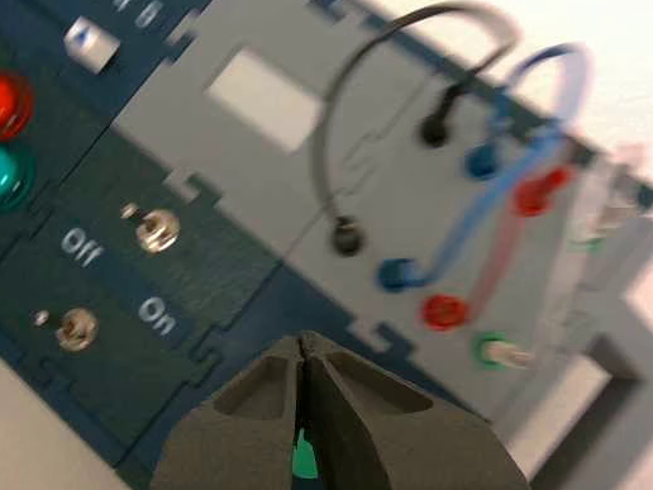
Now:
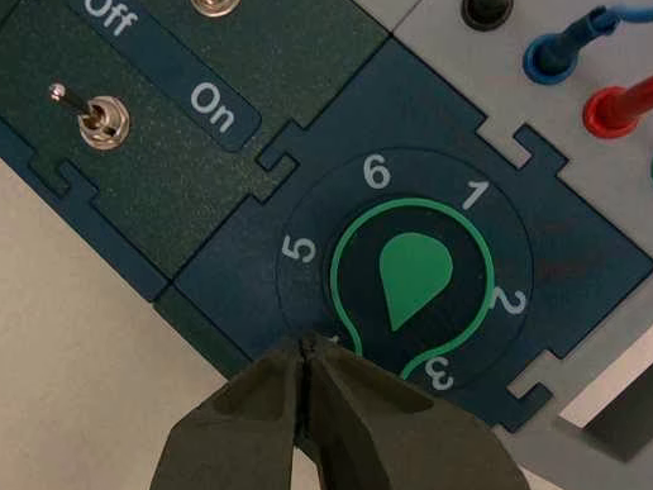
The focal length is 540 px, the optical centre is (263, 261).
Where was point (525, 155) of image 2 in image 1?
[386, 344]
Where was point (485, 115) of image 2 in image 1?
[352, 317]
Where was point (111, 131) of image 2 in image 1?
[82, 335]
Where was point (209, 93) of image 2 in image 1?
[154, 306]
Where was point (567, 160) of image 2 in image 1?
[412, 347]
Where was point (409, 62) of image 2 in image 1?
[296, 280]
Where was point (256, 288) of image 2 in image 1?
hidden
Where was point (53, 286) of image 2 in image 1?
[38, 444]
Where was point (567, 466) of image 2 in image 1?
out of view
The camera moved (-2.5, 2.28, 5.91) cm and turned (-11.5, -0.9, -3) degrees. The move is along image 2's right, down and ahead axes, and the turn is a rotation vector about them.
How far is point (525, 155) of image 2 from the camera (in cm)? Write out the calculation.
In image 1: (386, 344)
Lens distortion: small
Without the rotation = (386, 344) rotated by (11.5, 0.9, 3) degrees = (392, 242)
Parallax in x = 392 − 525 = -133 px
Pixels from centre = 392 − 263 = 129 px
Depth = (focal length × move right − pixels from centre × move ahead) ÷ parallax = (540 × (-2.5) − 129 × 5.91) ÷ (-133) = (-1350 − 762.39) ÷ (-133) = -2112.39 ÷ (-133) = 15.9 cm
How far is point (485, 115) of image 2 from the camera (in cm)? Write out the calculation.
In image 1: (352, 317)
Lens distortion: small
Without the rotation = (352, 317) rotated by (11.5, 0.9, 3) degrees = (360, 213)
Parallax in x = 360 − 485 = -125 px
Pixels from centre = 360 − 263 = 97 px
Depth = (focal length × move right − pixels from centre × move ahead) ÷ parallax = (540 × (-2.5) − 97 × 5.91) ÷ (-125) = (-1350 − 573.27) ÷ (-125) = -1923.27 ÷ (-125) = 15.4 cm
